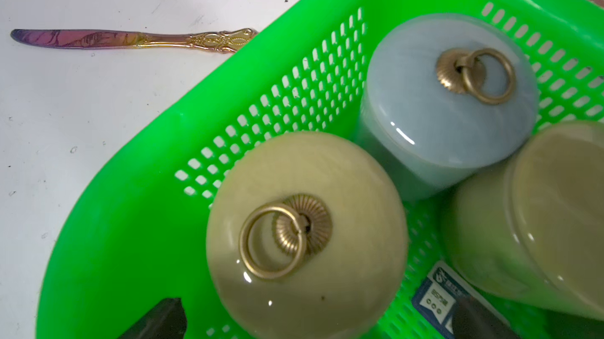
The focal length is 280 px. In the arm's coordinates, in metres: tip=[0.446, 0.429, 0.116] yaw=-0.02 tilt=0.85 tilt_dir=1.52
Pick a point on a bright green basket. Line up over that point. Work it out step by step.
Bright green basket: pixel (121, 216)
Where the gripper would land: (316, 311)
Error right in the image ≈ -0.079 m
Error up in the image ≈ 0.030 m
Image right, in the arm's axes = (cos(yaw), sin(yaw)) = (cos(-0.02), sin(-0.02)) = (1.000, -0.020)
Image up, in the arm's axes = (-sin(yaw), cos(yaw)) = (0.020, 1.000)
Move = error right * image right + error up * image up = -0.079 * (1.000, -0.020) + 0.030 * (0.020, 1.000) = (-0.078, 0.032) m
New position = tip + move = (0.446, 0.429) + (-0.078, 0.032) = (0.368, 0.461) m
Distance to move = sqrt((-0.078)^2 + 0.032^2) = 0.084 m
Lined up to begin with (within 0.02 m)? 0.084 >= 0.02, so no
